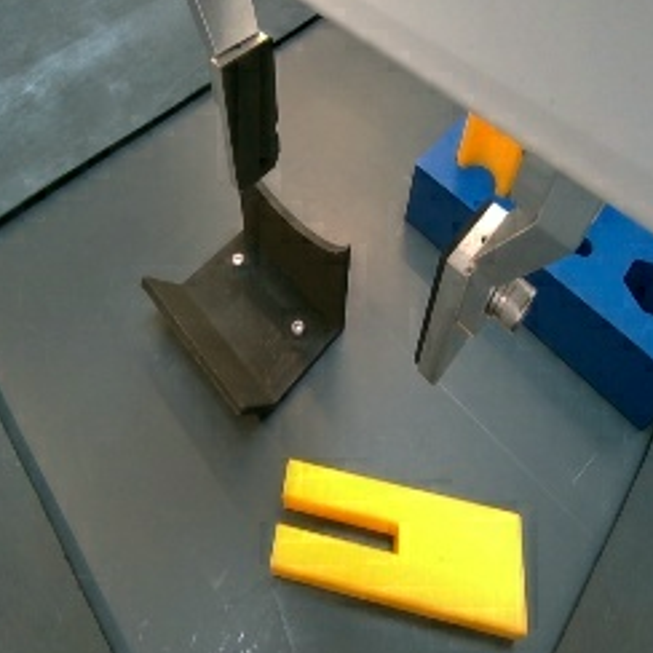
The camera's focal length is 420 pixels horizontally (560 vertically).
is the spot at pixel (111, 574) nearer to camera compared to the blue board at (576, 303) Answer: yes
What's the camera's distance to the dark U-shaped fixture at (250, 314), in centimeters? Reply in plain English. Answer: The distance from the camera to the dark U-shaped fixture at (250, 314) is 34 centimeters.
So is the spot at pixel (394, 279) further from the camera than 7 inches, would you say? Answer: yes
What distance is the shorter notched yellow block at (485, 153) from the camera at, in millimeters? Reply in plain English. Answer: The shorter notched yellow block at (485, 153) lies at roughly 351 millimeters from the camera.
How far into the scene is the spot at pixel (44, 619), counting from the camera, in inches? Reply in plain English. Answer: The distance from the camera to the spot at pixel (44, 619) is 9 inches.
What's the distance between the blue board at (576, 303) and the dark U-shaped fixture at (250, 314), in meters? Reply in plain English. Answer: Going straight from the blue board at (576, 303) to the dark U-shaped fixture at (250, 314) covers 0.25 meters.
